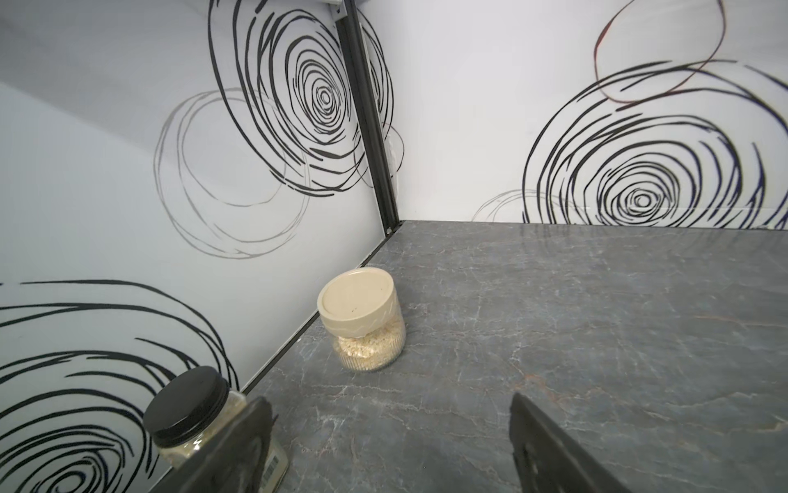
Input: Estimate the left/right move needed to align the gripper with the black lid at (190, 406). Tell me briefly.
Output: Roughly 4.6 in to the left for the black lid at (190, 406).
Input: How far to go forward till I'm level with the beige lid at (362, 317)? Tell me briefly.
Output: 5.3 in forward.
Input: How much does the wrist need to advance for the fingertips to be even with the black lid at (190, 406)? Tell me briefly.
Output: Around 1.9 in to go.
Input: Which direction and how far sideways to align the fingertips with the beige lid at (362, 317)? Tell me briefly.
Output: 0.9 in to the left, more or less.
